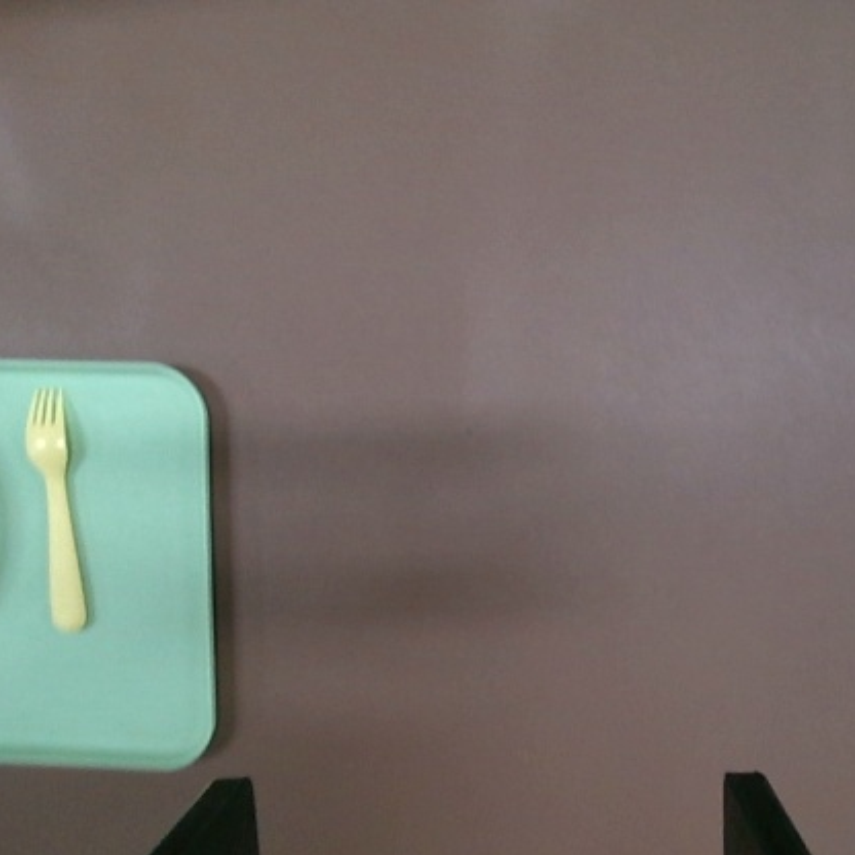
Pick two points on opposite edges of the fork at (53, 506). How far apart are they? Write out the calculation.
Physical span ≈ 15.8 cm
Opposite edges: (41, 389), (67, 630)
Apparent span = √((67 − 41)² + (630 − 389)²) = 242 px
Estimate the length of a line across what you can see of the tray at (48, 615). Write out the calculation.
Physical span ≈ 26.9 cm
Opposite edges: (48, 362), (48, 763)
Apparent span = 763 − 362 = 401 px
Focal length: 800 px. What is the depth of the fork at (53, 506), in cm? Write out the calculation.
Depth = focal length × physical span ÷ apparent span = 800 × 15.8 ÷ 242 = 52.2 cm
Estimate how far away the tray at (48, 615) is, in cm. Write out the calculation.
Depth = focal length × physical span ÷ apparent span = 800 × 26.9 ÷ 401 = 53.7 cm
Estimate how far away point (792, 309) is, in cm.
48.3
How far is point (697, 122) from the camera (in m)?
0.472
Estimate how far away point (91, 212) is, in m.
0.493
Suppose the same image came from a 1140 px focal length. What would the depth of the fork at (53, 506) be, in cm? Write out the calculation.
Depth = focal length × physical span ÷ apparent span = 1140 × 15.8 ÷ 242 = 74.4 cm
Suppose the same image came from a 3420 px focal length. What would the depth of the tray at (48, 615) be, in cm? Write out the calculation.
Depth = focal length × physical span ÷ apparent span = 3420 × 26.9 ÷ 401 = 229.4 cm
